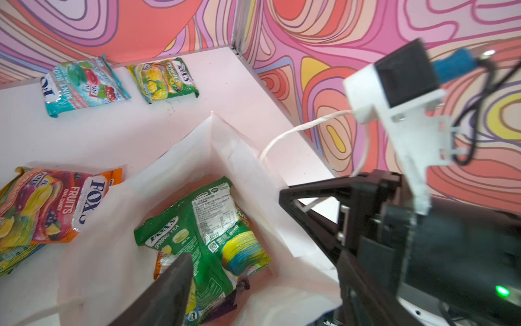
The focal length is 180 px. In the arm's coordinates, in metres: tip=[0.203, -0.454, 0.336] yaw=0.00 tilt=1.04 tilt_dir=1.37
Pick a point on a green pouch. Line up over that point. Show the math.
Green pouch: at (208, 225)
Spot straight below the gripper: (216, 273)
Error right in the image: about -0.020 m
Error up in the image: about 0.053 m
Image right, in the arm's axes = (cos(yaw), sin(yaw)) = (cos(0.00), sin(0.00)) = (1.000, 0.000)
Image up, in the arm's axes = (-sin(yaw), cos(yaw)) = (0.000, 1.000)
Move = error right * image right + error up * image up = -0.020 * (1.000, 0.000) + 0.053 * (0.000, 1.000) = (-0.020, 0.053) m
Target = tip + move = (0.203, -0.454) + (-0.020, 0.053) = (0.183, -0.401) m
Distance to move = sqrt((-0.020)^2 + 0.053^2) = 0.057 m
Lined up already (within 0.02 m)? 0.057 >= 0.02, so no
